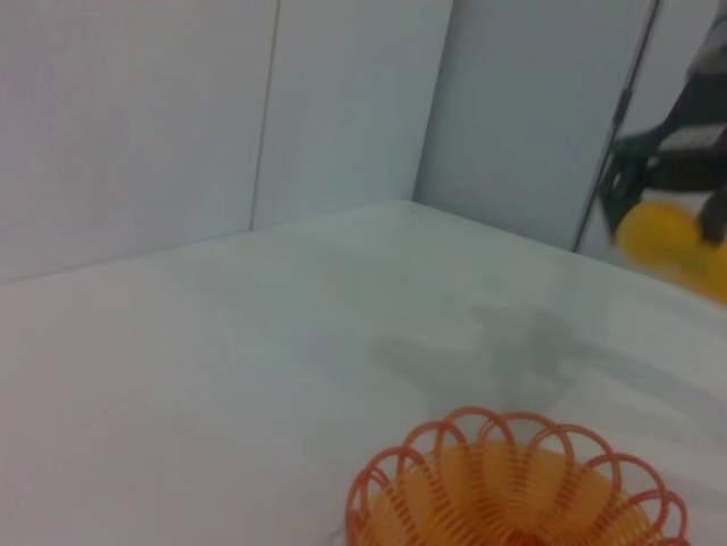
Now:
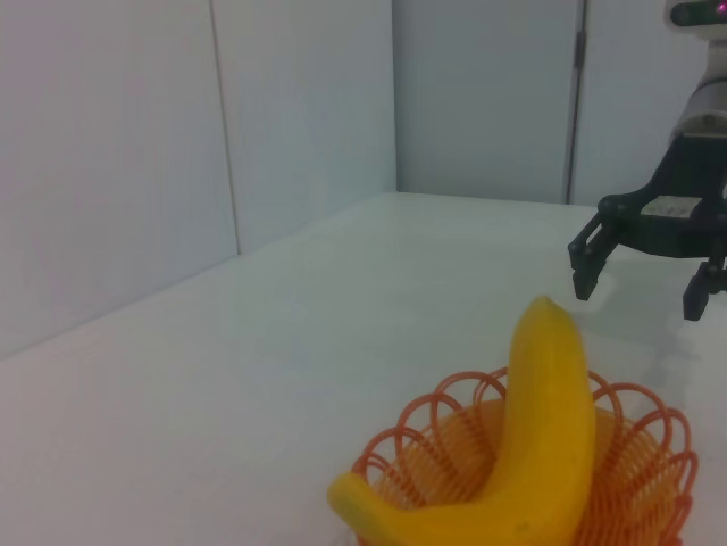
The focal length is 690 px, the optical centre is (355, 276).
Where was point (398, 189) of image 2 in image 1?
[414, 200]
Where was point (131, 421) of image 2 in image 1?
[122, 375]
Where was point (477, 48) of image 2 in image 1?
[523, 81]
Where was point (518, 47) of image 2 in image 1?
[563, 90]
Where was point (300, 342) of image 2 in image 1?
[299, 333]
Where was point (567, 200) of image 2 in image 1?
[574, 249]
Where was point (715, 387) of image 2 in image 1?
[694, 468]
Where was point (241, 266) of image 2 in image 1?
[250, 242]
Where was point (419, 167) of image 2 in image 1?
[438, 183]
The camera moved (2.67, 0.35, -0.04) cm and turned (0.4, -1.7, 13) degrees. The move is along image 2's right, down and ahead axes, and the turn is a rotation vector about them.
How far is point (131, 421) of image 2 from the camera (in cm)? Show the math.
In image 1: (122, 375)
Lens distortion: small
Corrected for the turn = (122, 375) rotated by (-0.4, 1.7, -13) degrees = (173, 426)
Disparity in x = 173 - 131 = 42 px
Pixels from centre = 173 - 355 = -182 px
Depth = (focal length * move right - pixels from centre * move ahead) / disparity = (690 * 2.67 - (-182) * (-0.04)) / 42 = (1842.3 - 7.28) / 42 = 1835.02 / 42 = 43.7 cm
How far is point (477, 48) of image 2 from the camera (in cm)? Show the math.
In image 1: (523, 81)
Lens distortion: small
Corrected for the turn = (523, 81) rotated by (-0.4, 1.7, -13) degrees = (496, 50)
Disparity in x = 496 - 477 = 19 px
Pixels from centre = 496 - 355 = 141 px
Depth = (focal length * move right - pixels from centre * move ahead) / disparity = (690 * 2.67 - 141 * (-0.04)) / 19 = (1842.3 - (-5.64)) / 19 = 1847.94 / 19 = 97.3 cm
